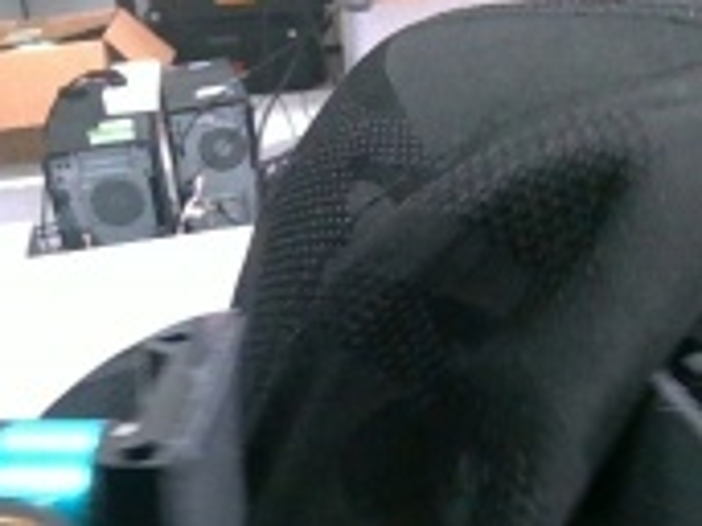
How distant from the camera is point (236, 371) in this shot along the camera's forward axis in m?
0.092

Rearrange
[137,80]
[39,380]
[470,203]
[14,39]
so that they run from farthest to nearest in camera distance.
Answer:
1. [14,39]
2. [137,80]
3. [39,380]
4. [470,203]

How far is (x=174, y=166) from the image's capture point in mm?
1608

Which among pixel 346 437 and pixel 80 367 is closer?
pixel 346 437

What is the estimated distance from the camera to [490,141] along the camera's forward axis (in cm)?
10.2

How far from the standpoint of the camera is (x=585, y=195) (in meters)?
0.092

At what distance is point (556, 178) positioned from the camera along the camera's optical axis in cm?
9.3

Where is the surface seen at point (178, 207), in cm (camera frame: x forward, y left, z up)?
(156.9, 30.2, 9.4)

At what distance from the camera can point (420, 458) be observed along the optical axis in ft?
0.308

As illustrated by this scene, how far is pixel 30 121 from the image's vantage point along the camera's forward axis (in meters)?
2.268

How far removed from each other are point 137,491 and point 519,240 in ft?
0.149

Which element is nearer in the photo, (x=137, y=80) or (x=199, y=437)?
(x=199, y=437)

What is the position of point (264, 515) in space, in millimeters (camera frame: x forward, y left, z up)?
(90, 9, -26)

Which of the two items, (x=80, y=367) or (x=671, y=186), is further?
(x=80, y=367)

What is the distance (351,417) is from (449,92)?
44 mm

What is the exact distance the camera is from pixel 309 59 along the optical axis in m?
2.733

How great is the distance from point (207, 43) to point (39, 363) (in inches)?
100.98

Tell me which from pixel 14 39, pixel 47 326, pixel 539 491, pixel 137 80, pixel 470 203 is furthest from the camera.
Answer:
pixel 14 39

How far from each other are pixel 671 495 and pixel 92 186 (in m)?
1.396

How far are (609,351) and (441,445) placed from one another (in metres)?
0.023

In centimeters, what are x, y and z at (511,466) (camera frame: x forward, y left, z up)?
(7.8, -1.4, -1.8)

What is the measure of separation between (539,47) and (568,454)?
65 mm

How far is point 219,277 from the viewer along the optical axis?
33.9 cm
